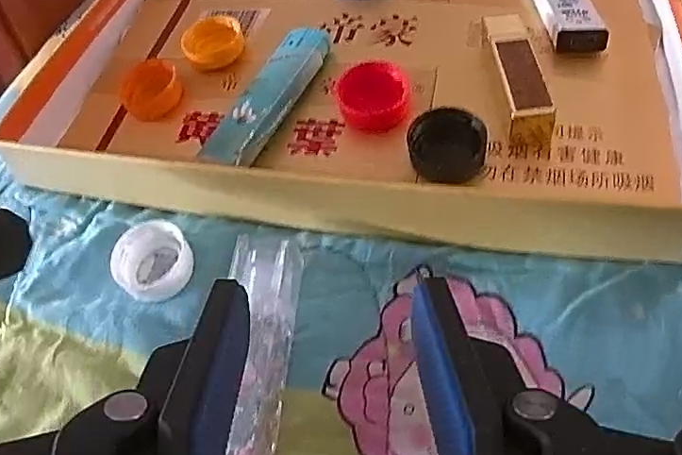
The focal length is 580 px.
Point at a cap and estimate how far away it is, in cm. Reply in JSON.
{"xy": [447, 139], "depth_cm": 21.7}
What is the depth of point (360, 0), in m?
0.294
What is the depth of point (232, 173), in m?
0.191
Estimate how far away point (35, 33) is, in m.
0.355
